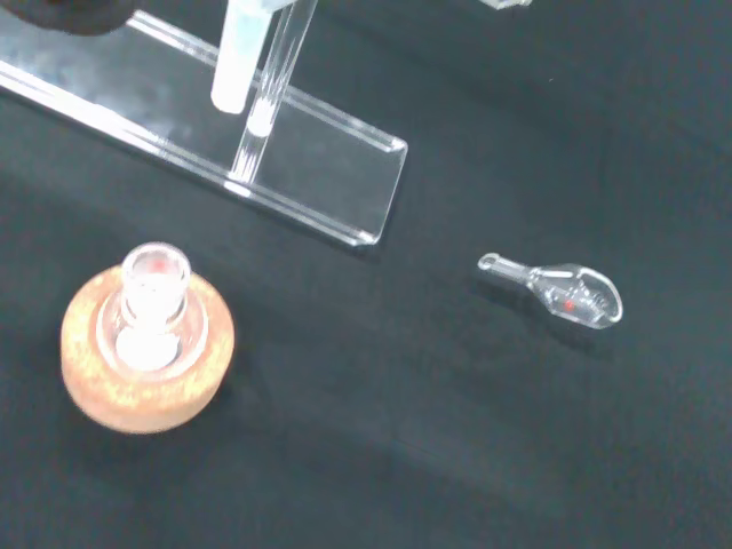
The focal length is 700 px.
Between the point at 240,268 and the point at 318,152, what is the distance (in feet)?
0.364

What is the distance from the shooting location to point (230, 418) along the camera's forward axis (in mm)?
361

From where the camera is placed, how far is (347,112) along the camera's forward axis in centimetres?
50.5

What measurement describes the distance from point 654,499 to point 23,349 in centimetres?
37.0

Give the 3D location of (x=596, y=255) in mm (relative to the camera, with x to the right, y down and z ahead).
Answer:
(171, -15, 528)

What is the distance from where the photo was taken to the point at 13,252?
0.362 m

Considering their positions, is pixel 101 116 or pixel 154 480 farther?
pixel 101 116

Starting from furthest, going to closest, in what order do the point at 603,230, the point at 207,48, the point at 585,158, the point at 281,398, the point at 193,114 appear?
the point at 585,158, the point at 603,230, the point at 207,48, the point at 193,114, the point at 281,398

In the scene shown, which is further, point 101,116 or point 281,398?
point 101,116

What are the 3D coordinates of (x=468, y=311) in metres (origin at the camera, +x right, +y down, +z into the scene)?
(0.065, 0.024, 0.455)

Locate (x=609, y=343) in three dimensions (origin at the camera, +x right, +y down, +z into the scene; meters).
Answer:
(0.166, 0.047, 0.487)

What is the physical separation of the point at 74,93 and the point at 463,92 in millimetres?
293

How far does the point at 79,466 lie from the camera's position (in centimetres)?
32.4

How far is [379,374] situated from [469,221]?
0.482 ft

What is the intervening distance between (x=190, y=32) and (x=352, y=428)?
0.294 meters

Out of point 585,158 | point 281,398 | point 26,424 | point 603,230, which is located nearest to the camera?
point 26,424

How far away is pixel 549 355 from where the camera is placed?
1.516 feet

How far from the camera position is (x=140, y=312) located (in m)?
0.301

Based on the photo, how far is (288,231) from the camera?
433 mm

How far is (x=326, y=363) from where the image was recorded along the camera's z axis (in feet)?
1.304

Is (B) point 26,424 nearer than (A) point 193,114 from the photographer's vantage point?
Yes

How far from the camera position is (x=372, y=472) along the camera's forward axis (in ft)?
1.230

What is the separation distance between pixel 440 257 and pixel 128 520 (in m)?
0.249
